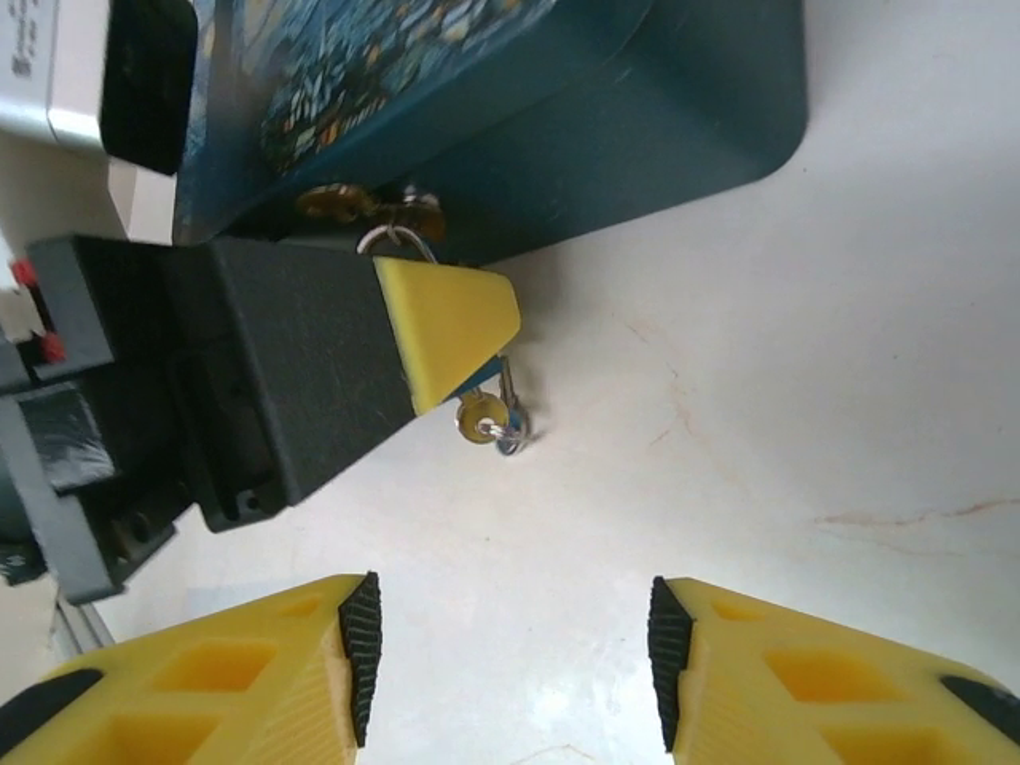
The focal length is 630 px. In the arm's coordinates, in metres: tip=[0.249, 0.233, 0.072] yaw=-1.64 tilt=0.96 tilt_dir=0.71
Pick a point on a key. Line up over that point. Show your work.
Key: at (480, 402)
Going straight down, the gripper lands at: (714, 569)
Gap right in the image ≈ -0.057 m
Gap up in the image ≈ 0.040 m
Image right, in the arm's axes = (cos(yaw), sin(yaw)) = (cos(-1.64), sin(-1.64)) = (-0.069, -0.998)
Image up, in the arm's axes = (-sin(yaw), cos(yaw)) = (0.998, -0.069)
Move = gap right × image right + gap up × image up = -0.057 × (-0.069, -0.998) + 0.040 × (0.998, -0.069) = (0.044, 0.054) m
Target = tip + move = (0.249, 0.233) + (0.044, 0.054) = (0.293, 0.287) m
Distance to move = √(0.044² + 0.054²) = 0.070 m
Lined up before the move (within 0.02 m)? 0.070 ≥ 0.02, so no
